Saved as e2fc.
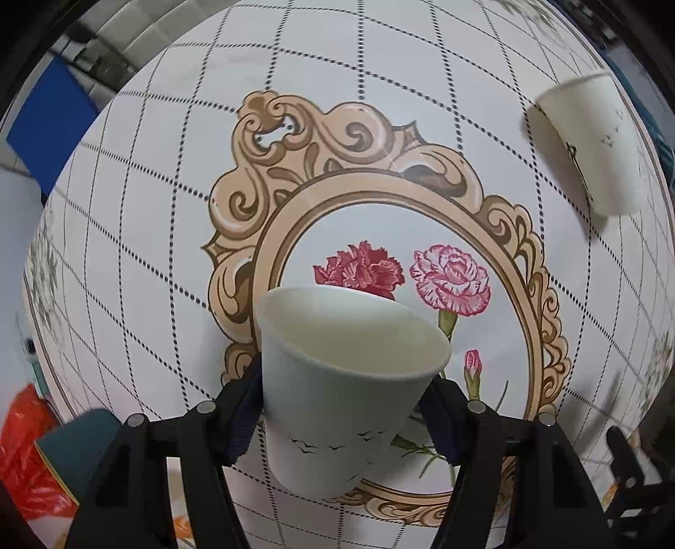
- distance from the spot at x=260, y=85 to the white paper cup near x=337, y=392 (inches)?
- 7.8 inches
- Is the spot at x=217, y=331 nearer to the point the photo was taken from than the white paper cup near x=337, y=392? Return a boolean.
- False
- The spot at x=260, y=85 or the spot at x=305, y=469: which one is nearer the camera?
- The spot at x=305, y=469
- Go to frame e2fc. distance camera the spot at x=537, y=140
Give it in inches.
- 5.2 inches
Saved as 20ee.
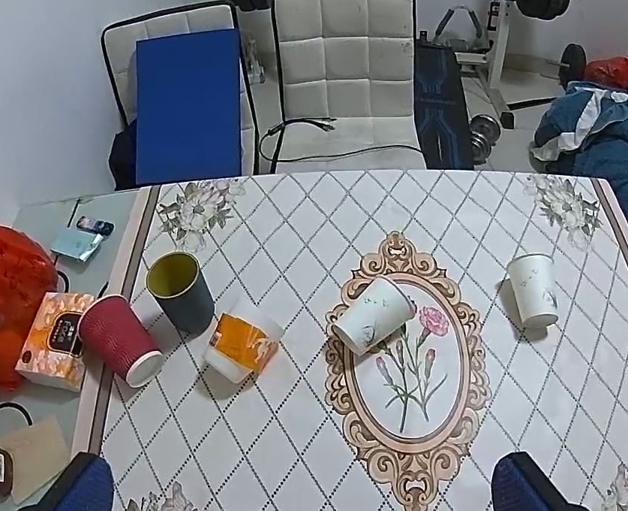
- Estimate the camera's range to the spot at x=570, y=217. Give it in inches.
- 28.9 inches
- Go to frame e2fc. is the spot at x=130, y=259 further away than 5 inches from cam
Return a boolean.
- True
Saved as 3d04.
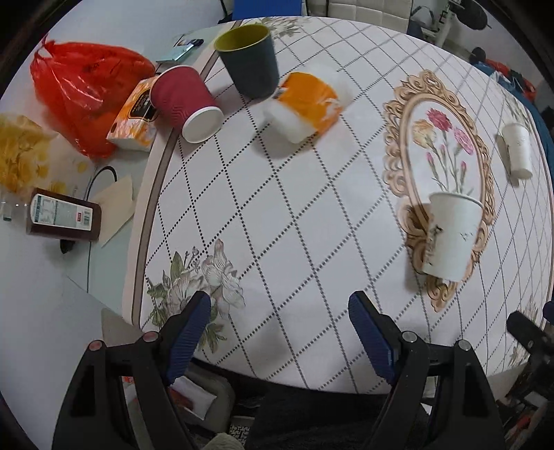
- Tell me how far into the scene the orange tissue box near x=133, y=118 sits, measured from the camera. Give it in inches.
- 9.6 inches
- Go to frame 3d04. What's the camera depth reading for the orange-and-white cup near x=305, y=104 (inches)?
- 7.6 inches
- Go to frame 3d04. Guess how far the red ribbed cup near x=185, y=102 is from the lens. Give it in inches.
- 8.4 inches
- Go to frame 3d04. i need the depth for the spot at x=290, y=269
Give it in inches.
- 9.5 inches
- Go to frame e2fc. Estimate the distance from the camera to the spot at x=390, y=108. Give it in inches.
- 5.5 inches
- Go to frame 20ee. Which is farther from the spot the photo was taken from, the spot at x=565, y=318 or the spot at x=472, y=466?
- The spot at x=565, y=318
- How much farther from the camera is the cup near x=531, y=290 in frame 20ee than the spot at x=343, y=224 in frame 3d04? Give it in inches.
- 13.6 inches
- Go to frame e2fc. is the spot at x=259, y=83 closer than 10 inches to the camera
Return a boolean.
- True
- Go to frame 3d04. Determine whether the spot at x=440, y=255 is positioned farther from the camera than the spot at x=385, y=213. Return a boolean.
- False
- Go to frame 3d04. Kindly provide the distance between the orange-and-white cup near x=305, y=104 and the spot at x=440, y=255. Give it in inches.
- 8.5 inches
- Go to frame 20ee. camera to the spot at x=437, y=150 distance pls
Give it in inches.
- 69.6 inches
